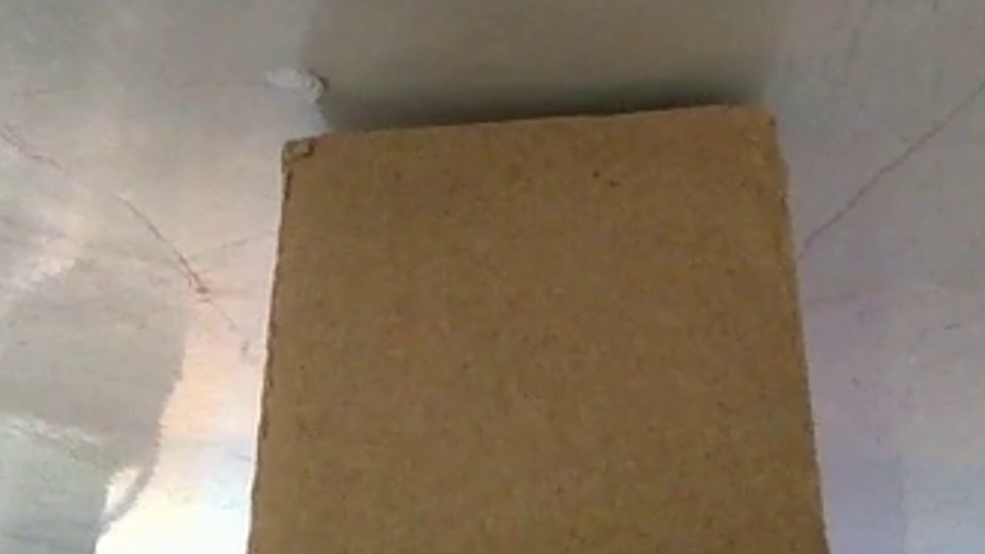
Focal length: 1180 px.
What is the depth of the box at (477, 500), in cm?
8.4
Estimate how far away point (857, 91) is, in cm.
9.5
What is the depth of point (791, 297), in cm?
8.6
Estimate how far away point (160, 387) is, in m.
0.182
